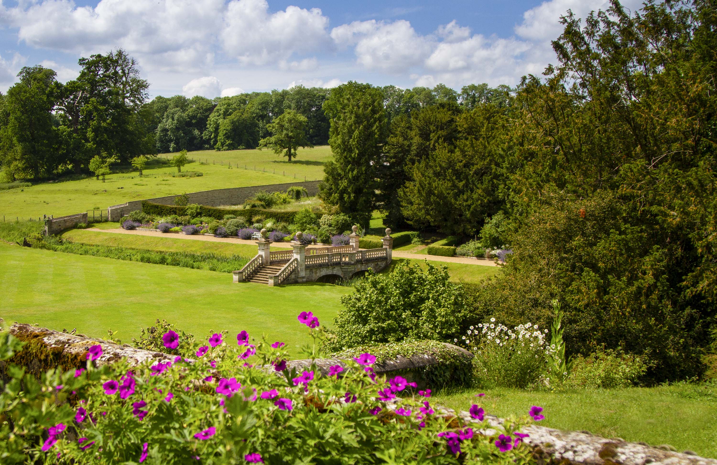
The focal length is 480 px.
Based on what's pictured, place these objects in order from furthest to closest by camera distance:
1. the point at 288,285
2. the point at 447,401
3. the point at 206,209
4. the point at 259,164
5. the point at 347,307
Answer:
the point at 259,164, the point at 206,209, the point at 288,285, the point at 347,307, the point at 447,401

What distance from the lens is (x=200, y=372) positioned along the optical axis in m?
4.01

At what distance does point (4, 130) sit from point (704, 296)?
76.9 meters

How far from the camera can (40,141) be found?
6450cm

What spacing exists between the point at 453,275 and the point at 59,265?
23.9m

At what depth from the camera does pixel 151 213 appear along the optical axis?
152 ft

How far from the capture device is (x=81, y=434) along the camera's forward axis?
11.8 feet

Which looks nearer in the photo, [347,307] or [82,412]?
[82,412]

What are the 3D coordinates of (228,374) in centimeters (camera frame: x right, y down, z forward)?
(-103, 113, 385)

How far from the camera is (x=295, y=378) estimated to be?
371 centimetres

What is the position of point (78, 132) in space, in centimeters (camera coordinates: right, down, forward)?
(-4046, -1444, 6962)

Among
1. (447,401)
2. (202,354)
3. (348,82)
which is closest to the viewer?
(202,354)

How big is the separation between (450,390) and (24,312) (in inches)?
656

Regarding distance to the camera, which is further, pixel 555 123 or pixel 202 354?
pixel 555 123

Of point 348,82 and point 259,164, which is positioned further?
point 259,164

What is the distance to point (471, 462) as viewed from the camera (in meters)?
3.17

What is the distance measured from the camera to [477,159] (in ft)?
121

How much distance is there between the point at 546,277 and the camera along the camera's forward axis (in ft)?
49.0

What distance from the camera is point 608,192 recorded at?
1569 cm

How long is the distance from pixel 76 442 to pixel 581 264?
48.2 ft

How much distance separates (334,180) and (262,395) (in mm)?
40985

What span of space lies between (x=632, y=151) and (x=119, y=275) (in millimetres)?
25559

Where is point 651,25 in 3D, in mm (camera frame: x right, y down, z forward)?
(10581, -7481, 17422)
